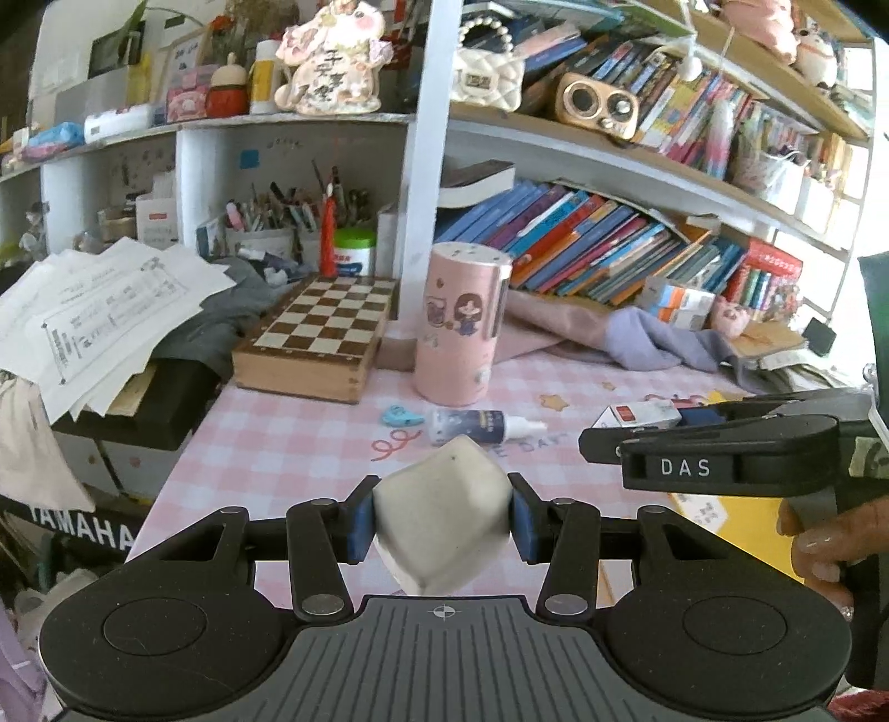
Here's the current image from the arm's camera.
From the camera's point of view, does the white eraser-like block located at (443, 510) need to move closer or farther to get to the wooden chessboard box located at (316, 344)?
farther
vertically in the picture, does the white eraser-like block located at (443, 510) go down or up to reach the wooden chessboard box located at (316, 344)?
up
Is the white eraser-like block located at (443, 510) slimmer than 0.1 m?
yes
